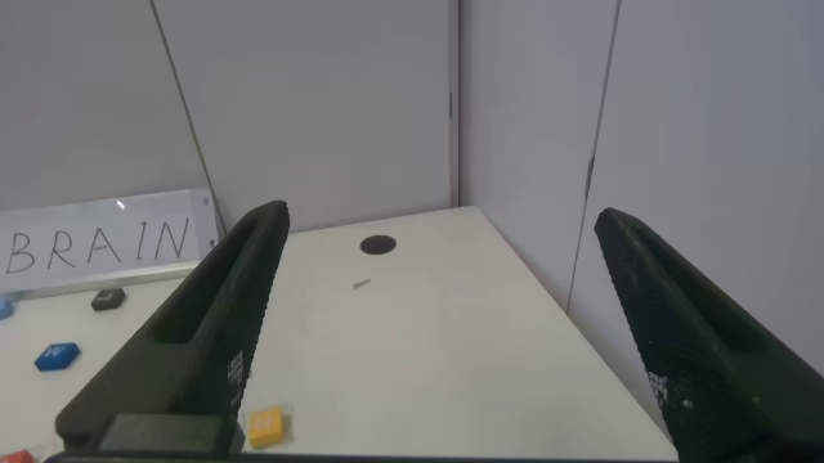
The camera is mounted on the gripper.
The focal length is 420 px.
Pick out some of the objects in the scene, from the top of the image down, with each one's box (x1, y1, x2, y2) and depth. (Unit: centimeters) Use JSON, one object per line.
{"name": "small whiteboard", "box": [0, 189, 219, 298], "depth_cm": 61.9}
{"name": "black block", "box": [91, 288, 126, 311], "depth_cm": 56.9}
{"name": "blue block", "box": [35, 343, 80, 372], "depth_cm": 48.3}
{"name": "yellow block", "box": [248, 406, 285, 449], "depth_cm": 39.3}

